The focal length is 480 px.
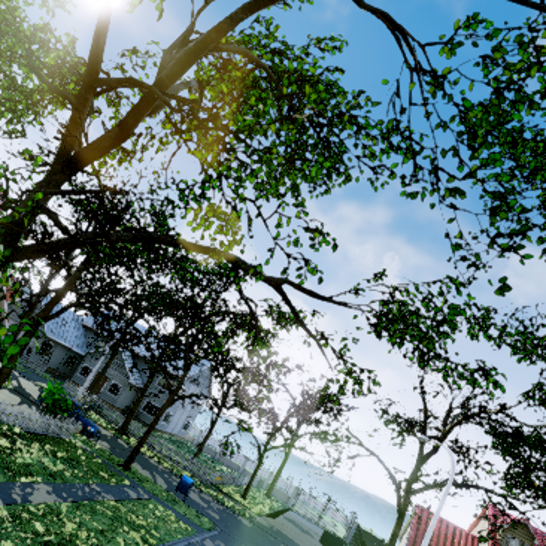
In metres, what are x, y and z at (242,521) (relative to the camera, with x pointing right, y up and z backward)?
(-2.09, -15.87, -29.58)

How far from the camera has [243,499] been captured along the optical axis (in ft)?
125

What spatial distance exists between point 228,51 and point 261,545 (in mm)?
26105

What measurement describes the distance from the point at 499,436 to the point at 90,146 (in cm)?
3226

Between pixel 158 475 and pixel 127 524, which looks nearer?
pixel 127 524

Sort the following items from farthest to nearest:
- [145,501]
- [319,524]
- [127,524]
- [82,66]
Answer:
1. [319,524]
2. [145,501]
3. [127,524]
4. [82,66]

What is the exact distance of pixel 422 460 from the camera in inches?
1481

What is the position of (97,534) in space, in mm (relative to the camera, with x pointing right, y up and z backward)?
(-5432, -8030, -13883)

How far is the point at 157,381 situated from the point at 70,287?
31.9 metres

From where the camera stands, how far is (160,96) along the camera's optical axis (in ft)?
24.0

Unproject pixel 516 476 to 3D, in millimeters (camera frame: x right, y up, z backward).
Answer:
(13433, -11394, -27054)

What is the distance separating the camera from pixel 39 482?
49.8ft

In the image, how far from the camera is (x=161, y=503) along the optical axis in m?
22.1

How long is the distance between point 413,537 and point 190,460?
63.7ft

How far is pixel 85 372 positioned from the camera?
4843cm

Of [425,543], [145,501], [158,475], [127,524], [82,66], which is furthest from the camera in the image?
[158,475]

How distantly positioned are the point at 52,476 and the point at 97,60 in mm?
14789

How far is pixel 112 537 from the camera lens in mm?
14408

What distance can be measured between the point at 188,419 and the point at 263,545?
31298mm

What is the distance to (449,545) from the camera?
38583mm

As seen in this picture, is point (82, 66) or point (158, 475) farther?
point (158, 475)

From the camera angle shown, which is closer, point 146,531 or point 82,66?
point 82,66

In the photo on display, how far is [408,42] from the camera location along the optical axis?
5880 mm
